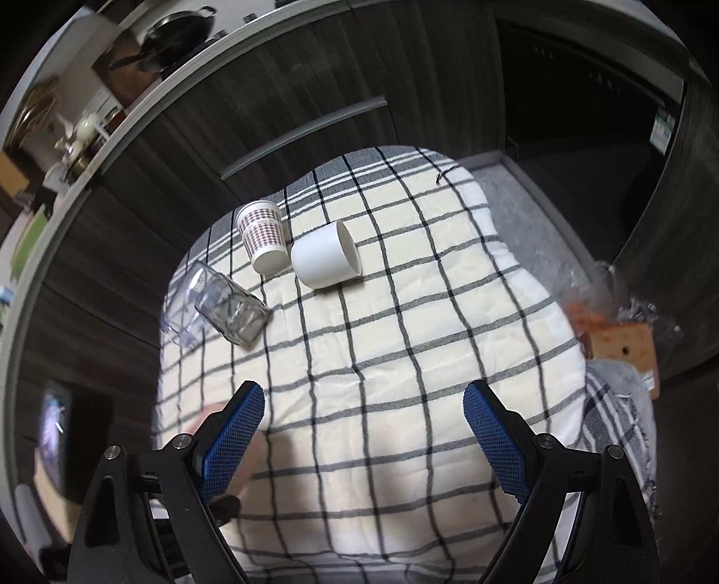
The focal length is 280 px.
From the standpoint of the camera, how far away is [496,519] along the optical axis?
0.175 meters

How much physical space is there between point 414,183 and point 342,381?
0.293m

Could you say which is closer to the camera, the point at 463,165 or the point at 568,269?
the point at 568,269

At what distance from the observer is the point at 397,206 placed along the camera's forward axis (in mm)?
363

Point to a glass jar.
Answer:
[232,309]

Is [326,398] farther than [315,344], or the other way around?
[315,344]

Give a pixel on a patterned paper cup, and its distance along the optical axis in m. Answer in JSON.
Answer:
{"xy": [263, 233], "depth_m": 0.347}

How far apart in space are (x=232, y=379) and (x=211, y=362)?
5.4 centimetres

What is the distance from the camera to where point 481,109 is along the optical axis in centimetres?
71.9

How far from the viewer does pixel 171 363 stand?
380mm

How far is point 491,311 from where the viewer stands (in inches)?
10.34

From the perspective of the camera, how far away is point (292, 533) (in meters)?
0.219

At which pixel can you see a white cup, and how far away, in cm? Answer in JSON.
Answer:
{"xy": [326, 255], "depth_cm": 28.7}

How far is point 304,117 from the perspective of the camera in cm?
67.8

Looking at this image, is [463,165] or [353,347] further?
[463,165]

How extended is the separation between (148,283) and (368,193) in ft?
2.922

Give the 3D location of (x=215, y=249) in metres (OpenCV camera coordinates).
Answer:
(-0.282, -0.114, 0.466)

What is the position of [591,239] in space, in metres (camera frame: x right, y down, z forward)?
(0.641, -0.198, 0.565)

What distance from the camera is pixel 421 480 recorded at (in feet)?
0.707

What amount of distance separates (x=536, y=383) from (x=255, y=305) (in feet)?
1.048
